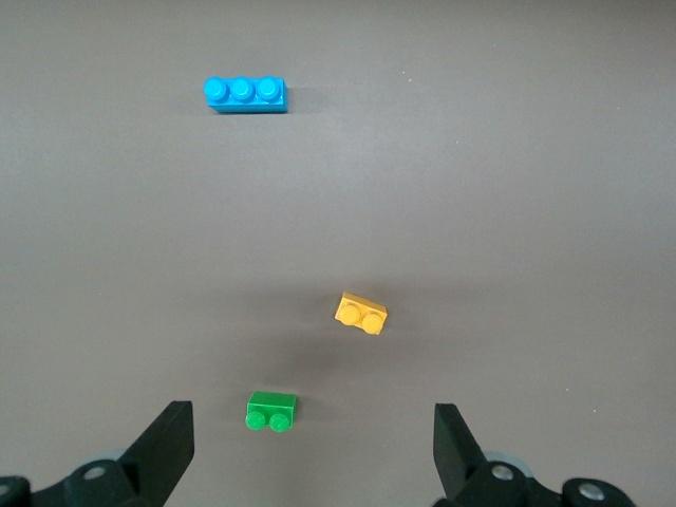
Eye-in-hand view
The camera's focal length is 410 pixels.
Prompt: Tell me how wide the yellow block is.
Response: ~3.8 centimetres

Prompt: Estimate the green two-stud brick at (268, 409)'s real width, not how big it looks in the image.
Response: ~6.2 centimetres

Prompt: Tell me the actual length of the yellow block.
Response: ~6.0 centimetres

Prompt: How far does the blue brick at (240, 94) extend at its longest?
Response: ~9.6 centimetres

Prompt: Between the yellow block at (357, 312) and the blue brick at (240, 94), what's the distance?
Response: ~29.9 centimetres

